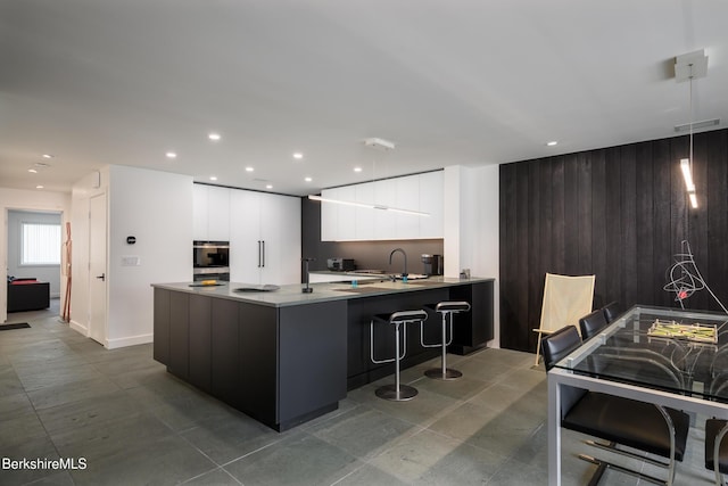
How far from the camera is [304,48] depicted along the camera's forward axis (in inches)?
86.0

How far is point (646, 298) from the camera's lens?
406 cm

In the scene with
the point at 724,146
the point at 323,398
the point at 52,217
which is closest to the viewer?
the point at 323,398

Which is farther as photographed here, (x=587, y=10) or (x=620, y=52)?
(x=620, y=52)

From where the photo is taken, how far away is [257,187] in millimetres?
6926

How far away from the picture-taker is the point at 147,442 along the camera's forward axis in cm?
258

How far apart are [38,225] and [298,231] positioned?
7716 millimetres

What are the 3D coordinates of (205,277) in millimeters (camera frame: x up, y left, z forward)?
(-575, 2675, 6352)

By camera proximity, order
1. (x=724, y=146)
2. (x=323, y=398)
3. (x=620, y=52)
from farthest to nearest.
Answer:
(x=724, y=146), (x=323, y=398), (x=620, y=52)

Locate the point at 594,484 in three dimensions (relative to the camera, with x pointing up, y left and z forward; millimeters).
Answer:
(-1329, -1269, 2076)

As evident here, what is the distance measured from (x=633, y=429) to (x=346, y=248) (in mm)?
5922

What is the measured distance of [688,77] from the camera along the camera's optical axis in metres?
2.50

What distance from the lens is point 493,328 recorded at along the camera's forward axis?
203 inches

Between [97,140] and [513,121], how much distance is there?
13.8 feet

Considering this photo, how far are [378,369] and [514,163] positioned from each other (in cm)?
324

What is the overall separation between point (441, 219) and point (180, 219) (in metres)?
3.92

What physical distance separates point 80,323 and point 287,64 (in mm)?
6152

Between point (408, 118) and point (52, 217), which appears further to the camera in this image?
point (52, 217)

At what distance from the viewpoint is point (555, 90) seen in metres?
2.80

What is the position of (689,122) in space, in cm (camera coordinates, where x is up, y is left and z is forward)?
(108, -293, 339)

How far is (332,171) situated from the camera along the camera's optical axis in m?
5.60

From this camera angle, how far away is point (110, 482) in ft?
6.99
